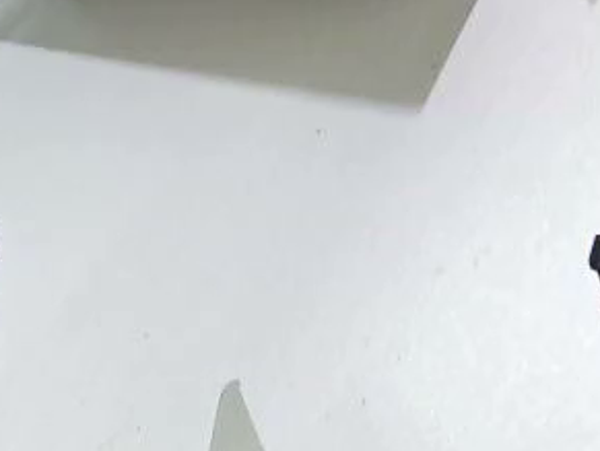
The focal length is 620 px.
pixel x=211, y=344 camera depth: 15 centimetres
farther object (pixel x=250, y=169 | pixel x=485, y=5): pixel x=250, y=169
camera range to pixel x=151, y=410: 15 centimetres
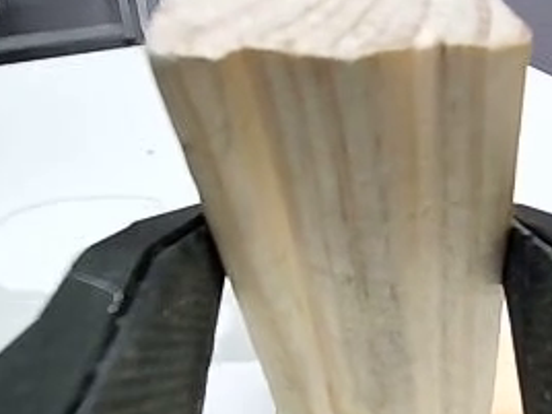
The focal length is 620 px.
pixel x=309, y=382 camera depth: 11 centimetres
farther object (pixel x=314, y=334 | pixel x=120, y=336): pixel x=314, y=334
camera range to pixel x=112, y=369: 6 centimetres
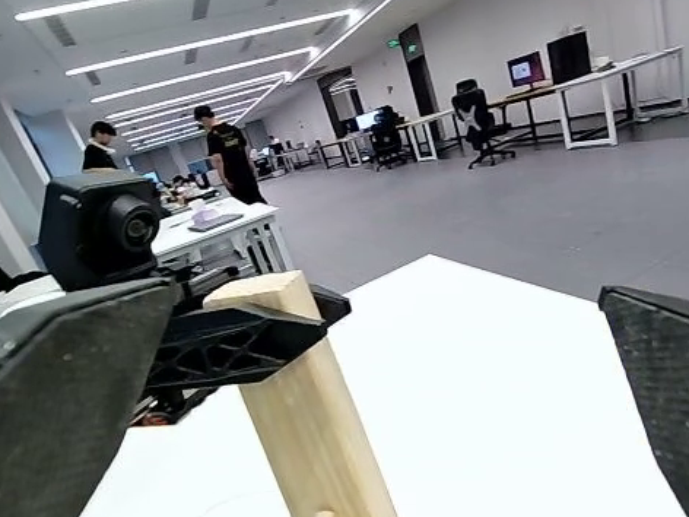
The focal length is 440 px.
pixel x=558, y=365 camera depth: 43 centimetres
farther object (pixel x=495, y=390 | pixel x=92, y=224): pixel x=495, y=390
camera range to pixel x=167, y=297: 10 centimetres
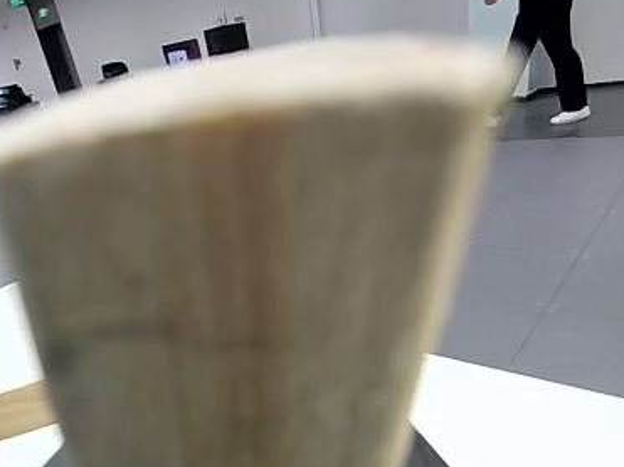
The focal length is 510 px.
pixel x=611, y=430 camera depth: 33 centimetres
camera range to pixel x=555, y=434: 34 centimetres
